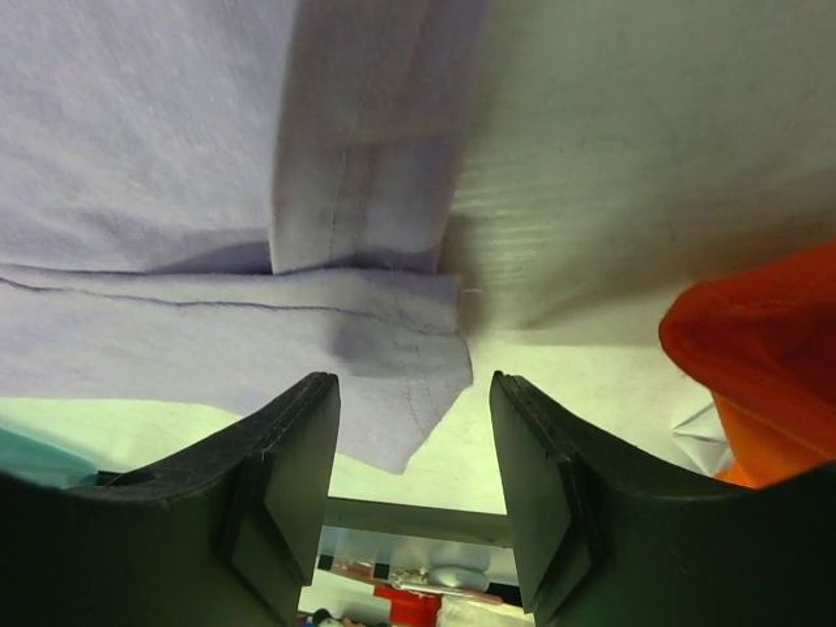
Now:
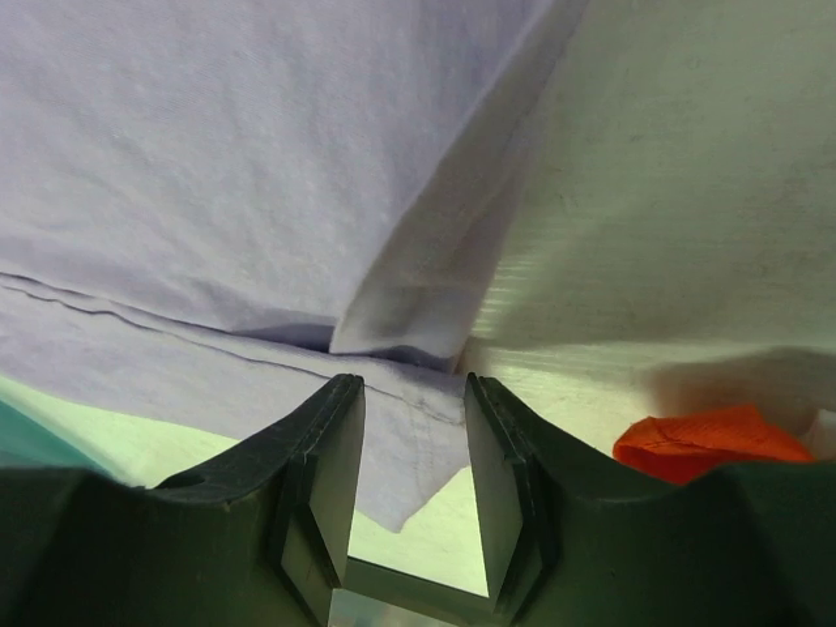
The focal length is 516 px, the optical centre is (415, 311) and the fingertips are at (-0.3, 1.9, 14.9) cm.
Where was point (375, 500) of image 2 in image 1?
[369, 444]
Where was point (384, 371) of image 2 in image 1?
[347, 285]
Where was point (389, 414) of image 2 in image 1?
[366, 339]
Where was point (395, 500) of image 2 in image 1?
[391, 441]
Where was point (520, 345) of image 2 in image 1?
[520, 218]
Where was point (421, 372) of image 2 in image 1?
[394, 277]
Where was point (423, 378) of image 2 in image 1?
[399, 284]
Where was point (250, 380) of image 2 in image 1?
[190, 331]
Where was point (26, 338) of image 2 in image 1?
out of view
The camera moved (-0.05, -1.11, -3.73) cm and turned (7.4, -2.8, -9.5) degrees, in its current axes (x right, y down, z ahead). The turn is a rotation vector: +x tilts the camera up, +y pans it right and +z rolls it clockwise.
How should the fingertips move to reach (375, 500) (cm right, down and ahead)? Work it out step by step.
In image 1: (369, 444)
Lens distortion: small, but the shift is too small to rely on once the turn is undone
Estimated depth ≈ 23.1 cm
Right of the camera = (x - centre x) * depth / focal length = (375 - 415) * 23.1 / 516 = -1.8 cm
Down from the camera = (y - centre y) * depth / focal length = (500 - 311) * 23.1 / 516 = 8.5 cm
From the fingertips = (right, down, depth) - fingertips = (-1.8, 8.5, 23.1) - (-0.3, 1.9, 14.9) = (-1.5, 6.6, 8.2) cm
Between the fingers? no
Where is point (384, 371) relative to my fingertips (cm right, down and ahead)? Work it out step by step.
In image 1: (347, 285)
Lens distortion: small
Without the rotation = (347, 285) rotated by (-7.4, 2.8, 9.5) degrees = (372, 343)
Disparity in y = 343 - 371 = -28 px
Pixels from centre = 343 - 311 = 32 px
Depth = (focal length * move down - pixels from centre * move ahead) / disparity = (516 * (-1.11) - 32 * (-3.73)) / (-28) = (-572.76 - (-119.36)) / (-28) = -453.4 / (-28) = 16.2 cm
Right of the camera = (x - centre x) * depth / focal length = (384 - 415) * 16.2 / 516 = -1.0 cm
Down from the camera = (y - centre y) * depth / focal length = (371 - 311) * 16.2 / 516 = 1.9 cm
From the fingertips = (right, down, depth) - fingertips = (-1.0, 1.9, 16.2) - (-0.3, 1.9, 14.9) = (-0.7, 0.0, 1.3) cm
Between the fingers? maybe
